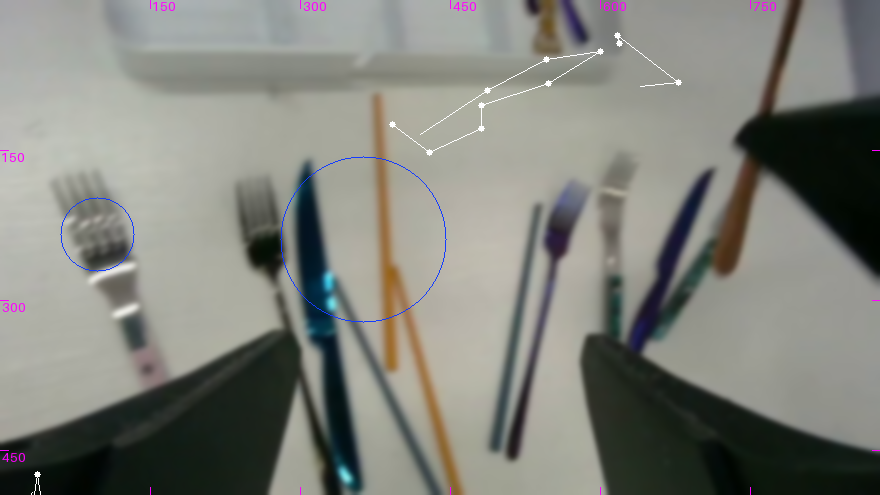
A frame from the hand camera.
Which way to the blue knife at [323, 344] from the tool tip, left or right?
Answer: left
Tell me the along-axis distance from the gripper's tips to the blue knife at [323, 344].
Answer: The blue knife at [323, 344] is 0.117 metres ahead.
